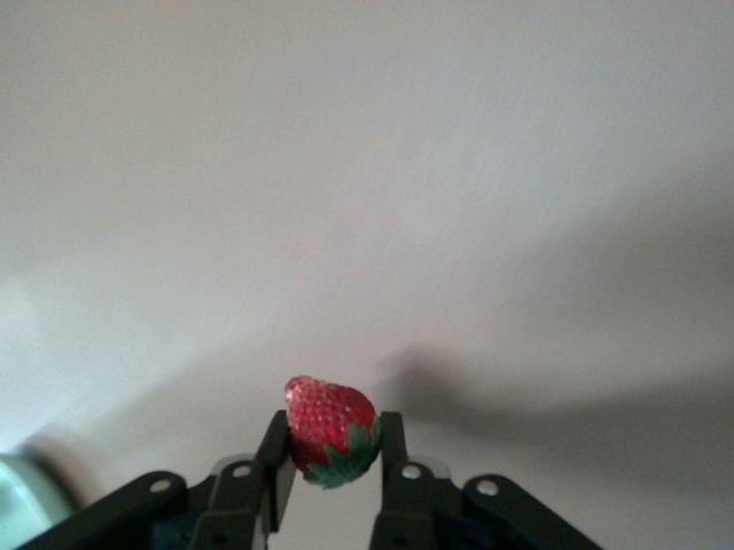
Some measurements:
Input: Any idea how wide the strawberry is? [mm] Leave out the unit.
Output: 28
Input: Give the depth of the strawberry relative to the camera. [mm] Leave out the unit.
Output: 137
